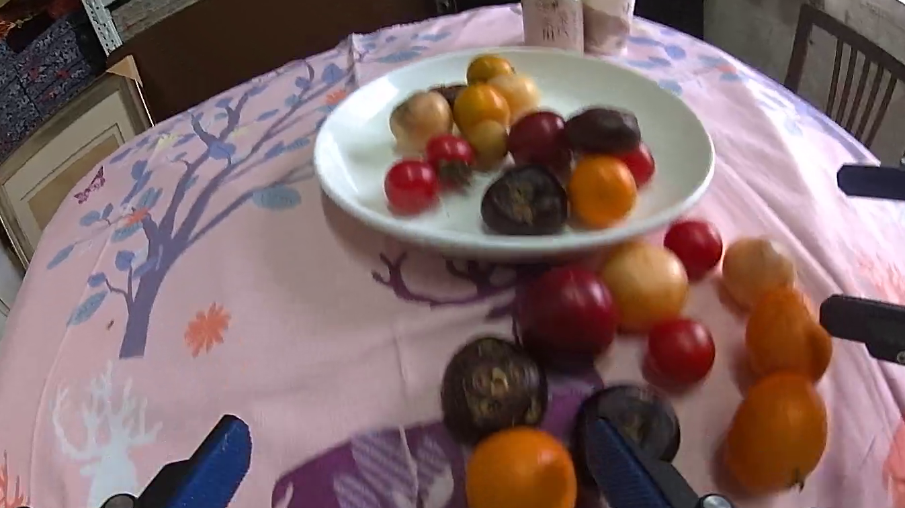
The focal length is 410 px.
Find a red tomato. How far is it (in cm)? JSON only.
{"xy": [410, 182], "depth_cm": 21.0}
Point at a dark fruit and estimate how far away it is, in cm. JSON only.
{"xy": [492, 385], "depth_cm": 14.3}
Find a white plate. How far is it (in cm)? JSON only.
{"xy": [355, 143], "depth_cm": 27.0}
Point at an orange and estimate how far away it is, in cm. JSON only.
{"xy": [519, 473], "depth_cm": 11.3}
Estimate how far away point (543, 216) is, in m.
0.186
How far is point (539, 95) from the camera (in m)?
0.267
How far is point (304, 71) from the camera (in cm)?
42.6
